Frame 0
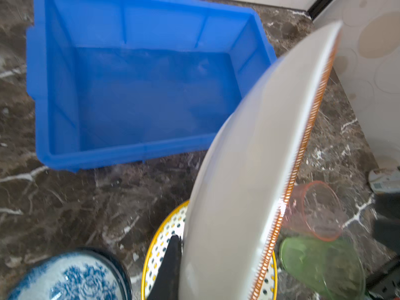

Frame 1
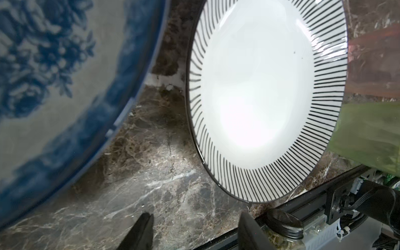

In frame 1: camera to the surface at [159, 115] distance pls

From the lens, the surface at [159, 115] is about 0.138 m away.

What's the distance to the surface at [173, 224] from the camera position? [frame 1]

The range from the camera to the surface at [173, 224] is 0.162 m.

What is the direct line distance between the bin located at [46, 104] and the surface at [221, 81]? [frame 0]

The distance of the bin located at [46, 104] from the surface at [221, 81] is about 0.317 m.

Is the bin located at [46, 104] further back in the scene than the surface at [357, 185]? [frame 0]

no

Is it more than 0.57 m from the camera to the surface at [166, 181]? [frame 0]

no

